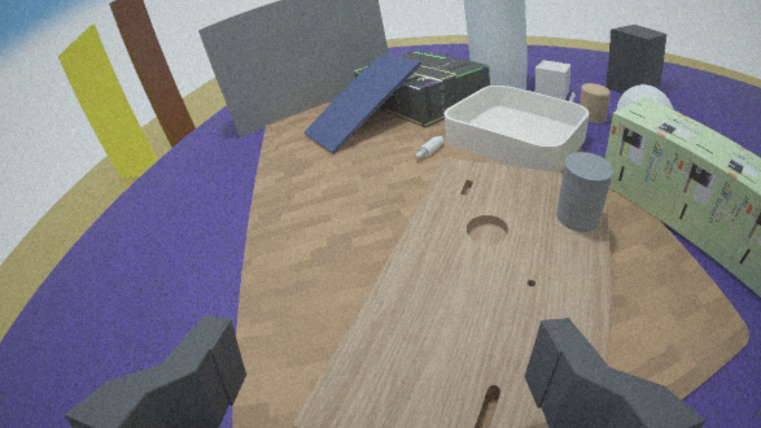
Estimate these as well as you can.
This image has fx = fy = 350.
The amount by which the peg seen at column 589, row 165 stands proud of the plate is 3.6 centimeters.
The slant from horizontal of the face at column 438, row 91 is 89°.
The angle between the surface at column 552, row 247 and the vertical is 90°.
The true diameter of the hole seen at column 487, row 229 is 2.5 centimeters.
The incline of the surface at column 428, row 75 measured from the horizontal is 0°.
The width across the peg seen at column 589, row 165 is 2.8 centimeters.
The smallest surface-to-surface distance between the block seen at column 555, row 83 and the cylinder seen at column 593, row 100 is 3.1 centimeters.
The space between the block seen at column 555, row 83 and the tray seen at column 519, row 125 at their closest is 5.9 centimeters.
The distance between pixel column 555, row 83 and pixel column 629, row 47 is 11.4 centimeters.
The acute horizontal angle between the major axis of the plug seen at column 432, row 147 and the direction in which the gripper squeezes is 49°.
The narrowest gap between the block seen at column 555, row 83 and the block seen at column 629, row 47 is 6.2 centimeters.
